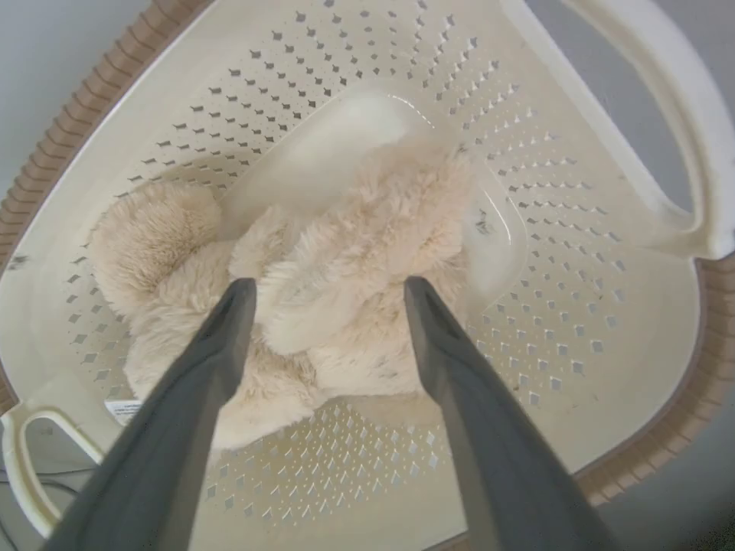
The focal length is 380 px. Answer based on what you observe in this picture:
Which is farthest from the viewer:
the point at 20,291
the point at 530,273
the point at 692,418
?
the point at 530,273

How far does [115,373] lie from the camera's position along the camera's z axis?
0.731ft

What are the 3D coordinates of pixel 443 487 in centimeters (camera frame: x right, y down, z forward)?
(3.8, 10.7, 19.3)

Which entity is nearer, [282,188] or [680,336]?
[680,336]

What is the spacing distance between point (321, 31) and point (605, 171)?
0.435 feet

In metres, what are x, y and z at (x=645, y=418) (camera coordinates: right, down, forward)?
(0.101, 0.052, 0.142)

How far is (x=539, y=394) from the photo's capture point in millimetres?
194

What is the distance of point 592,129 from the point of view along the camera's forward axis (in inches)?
5.31

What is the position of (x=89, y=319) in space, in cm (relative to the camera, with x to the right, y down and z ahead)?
(-17.6, 2.8, 22.2)

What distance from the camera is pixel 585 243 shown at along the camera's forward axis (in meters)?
0.184

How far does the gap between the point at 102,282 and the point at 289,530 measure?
180 millimetres

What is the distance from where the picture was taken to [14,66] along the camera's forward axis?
0.167 metres

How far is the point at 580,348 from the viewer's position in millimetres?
187

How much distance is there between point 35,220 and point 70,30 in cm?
10.4

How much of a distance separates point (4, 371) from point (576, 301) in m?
0.294

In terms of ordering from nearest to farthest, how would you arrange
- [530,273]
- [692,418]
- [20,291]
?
[692,418] < [20,291] < [530,273]

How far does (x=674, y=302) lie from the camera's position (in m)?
0.139

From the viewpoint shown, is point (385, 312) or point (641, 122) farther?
point (641, 122)

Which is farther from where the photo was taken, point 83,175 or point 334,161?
point 334,161

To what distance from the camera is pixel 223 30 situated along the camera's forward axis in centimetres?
13.5

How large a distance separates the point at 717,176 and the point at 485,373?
8.5 centimetres

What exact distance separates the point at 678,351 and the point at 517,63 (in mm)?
119

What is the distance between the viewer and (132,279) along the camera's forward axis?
196 millimetres
